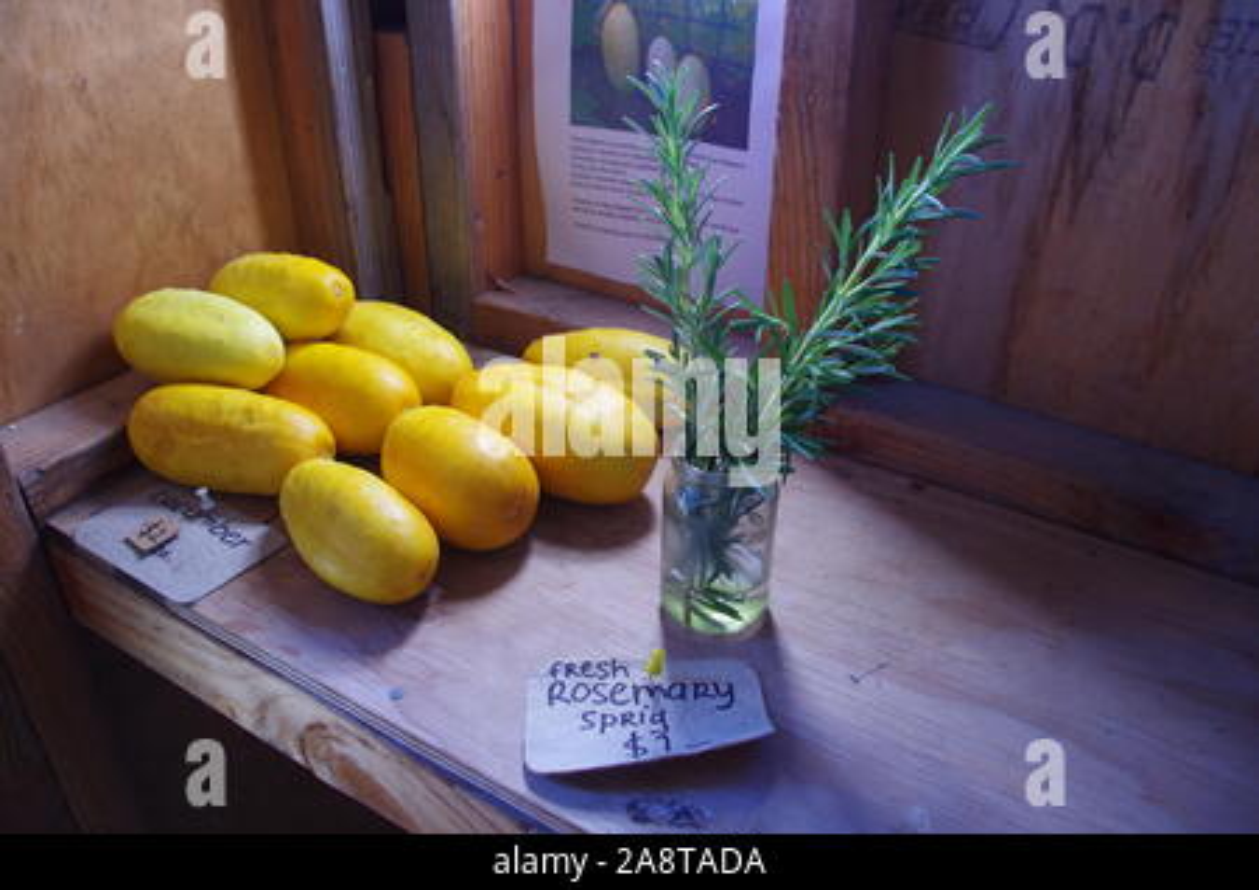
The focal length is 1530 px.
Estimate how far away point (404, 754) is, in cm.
93.7
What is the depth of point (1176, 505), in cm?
104.4
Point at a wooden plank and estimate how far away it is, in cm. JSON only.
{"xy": [272, 709], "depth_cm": 100.4}
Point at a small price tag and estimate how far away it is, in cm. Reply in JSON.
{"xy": [639, 712], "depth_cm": 94.7}
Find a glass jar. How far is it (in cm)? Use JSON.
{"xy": [717, 549], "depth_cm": 97.3}
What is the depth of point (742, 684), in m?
0.967
